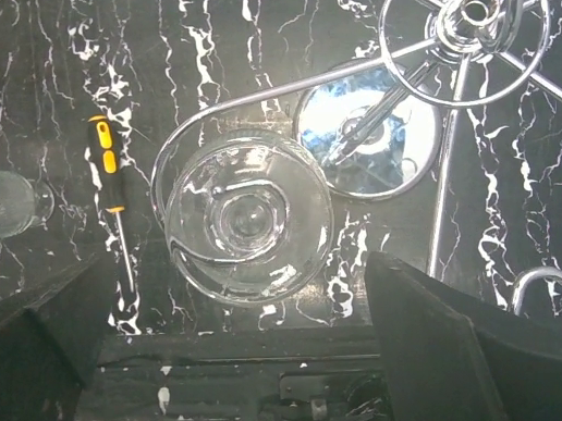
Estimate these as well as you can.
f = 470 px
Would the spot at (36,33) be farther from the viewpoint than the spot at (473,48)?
Yes
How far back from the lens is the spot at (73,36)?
About 50.1 cm
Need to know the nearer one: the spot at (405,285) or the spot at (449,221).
The spot at (405,285)
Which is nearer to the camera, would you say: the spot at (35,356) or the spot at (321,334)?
The spot at (35,356)
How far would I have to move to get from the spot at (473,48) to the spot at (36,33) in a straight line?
About 50.1 cm
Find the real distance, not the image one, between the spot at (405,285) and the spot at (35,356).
About 8.1 cm
